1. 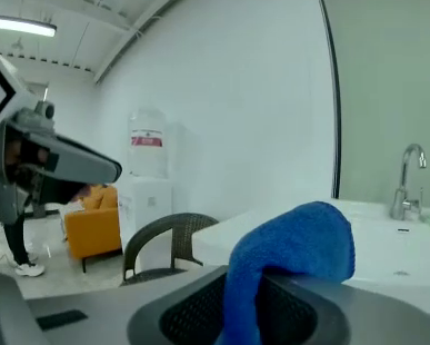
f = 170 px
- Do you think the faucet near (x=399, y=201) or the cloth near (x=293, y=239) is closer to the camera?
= cloth
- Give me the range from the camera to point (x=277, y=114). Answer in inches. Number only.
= 28.7
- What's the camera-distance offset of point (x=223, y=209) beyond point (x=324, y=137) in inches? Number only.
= 14.2
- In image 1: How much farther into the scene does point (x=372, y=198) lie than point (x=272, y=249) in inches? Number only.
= 19.1
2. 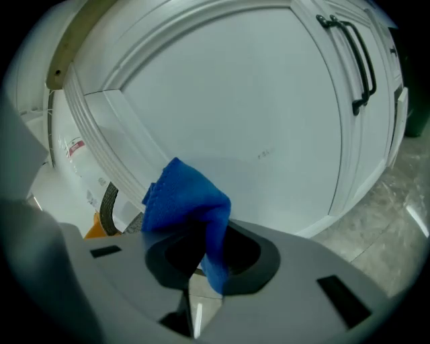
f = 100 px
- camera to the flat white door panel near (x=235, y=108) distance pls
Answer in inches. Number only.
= 3.0
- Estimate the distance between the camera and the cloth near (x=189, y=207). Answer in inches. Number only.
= 3.4
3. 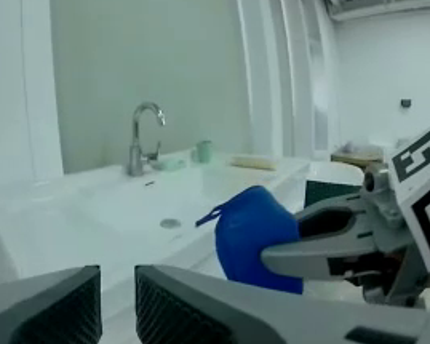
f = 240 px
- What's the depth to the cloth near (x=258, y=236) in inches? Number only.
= 9.5
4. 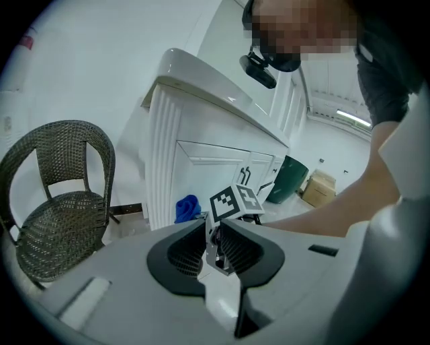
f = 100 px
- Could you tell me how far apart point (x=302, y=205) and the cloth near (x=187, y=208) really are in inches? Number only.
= 83.8
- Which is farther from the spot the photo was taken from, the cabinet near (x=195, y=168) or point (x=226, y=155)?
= point (x=226, y=155)
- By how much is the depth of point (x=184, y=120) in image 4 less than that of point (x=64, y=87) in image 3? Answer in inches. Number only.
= 22.5
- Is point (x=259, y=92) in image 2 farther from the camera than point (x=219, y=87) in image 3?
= No
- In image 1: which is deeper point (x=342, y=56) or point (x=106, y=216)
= point (x=106, y=216)
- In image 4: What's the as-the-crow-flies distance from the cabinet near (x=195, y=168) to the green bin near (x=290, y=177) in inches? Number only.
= 48.0
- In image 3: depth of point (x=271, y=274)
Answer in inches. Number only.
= 9.7
